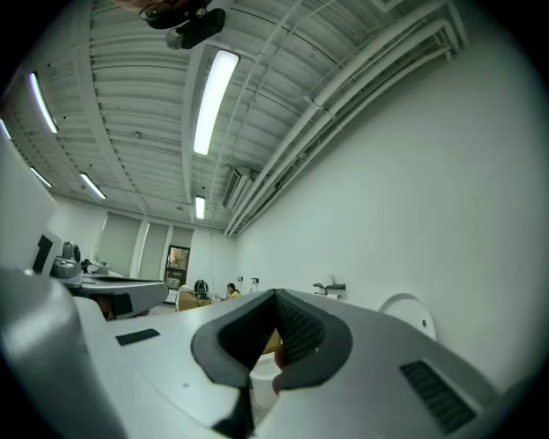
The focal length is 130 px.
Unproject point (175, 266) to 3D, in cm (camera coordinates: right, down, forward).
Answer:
(-360.7, 168.3, 404.5)

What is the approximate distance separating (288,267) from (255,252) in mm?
1447

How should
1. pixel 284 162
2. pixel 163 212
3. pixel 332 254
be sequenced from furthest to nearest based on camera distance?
1. pixel 163 212
2. pixel 284 162
3. pixel 332 254

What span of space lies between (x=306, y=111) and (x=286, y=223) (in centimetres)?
157.8

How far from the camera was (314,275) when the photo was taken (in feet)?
4.586

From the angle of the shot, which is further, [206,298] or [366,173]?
[206,298]

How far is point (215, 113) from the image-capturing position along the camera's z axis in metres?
1.128

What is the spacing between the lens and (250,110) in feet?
4.819

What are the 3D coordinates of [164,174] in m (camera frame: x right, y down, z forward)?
(-2.509, -1.043, 2.476)

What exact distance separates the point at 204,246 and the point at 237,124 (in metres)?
4.367

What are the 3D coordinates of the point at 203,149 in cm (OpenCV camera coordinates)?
(-94.7, -94.8, 155.1)

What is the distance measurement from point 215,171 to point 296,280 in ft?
7.015

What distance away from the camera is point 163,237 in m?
4.143

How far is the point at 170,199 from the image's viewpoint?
11.027 ft

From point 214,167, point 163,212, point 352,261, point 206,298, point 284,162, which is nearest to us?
point 352,261

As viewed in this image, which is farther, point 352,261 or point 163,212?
point 163,212

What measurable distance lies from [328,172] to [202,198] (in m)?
2.632

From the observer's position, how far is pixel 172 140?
5.860 feet

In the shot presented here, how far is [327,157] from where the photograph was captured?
155.9 cm

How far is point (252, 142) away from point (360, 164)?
160.0 cm

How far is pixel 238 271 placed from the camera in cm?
424.6

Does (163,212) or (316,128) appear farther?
(163,212)

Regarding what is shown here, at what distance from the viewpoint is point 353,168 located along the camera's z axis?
120.4 centimetres
